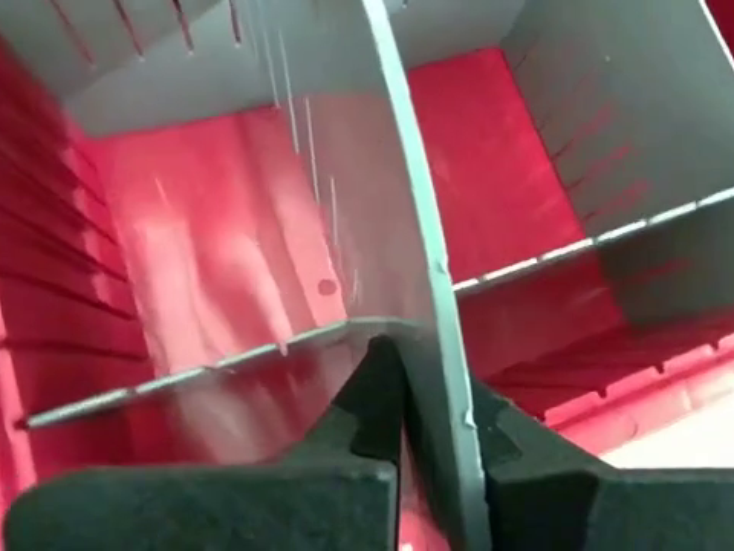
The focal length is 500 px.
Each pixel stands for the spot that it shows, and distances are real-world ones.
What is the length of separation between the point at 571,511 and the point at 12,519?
0.043 m

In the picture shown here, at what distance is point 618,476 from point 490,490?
0.082 feet

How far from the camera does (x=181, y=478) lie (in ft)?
0.116

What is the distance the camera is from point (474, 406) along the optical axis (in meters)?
0.074

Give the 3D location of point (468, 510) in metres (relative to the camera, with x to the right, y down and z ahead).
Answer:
(0.012, 0.028, 0.060)

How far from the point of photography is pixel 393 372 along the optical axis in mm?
89

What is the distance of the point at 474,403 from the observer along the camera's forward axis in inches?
2.97

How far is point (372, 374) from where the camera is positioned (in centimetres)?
8.8

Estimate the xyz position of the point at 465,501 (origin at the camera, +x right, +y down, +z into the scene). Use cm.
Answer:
(1.2, 2.7, 6.0)

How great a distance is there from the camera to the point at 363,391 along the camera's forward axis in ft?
0.262

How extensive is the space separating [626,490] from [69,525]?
4.1cm

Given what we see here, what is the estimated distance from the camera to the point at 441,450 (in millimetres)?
77

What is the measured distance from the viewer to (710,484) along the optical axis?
3.6cm

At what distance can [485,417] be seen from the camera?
7.1 centimetres

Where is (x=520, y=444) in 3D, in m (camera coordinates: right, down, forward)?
(0.020, 0.022, 0.064)
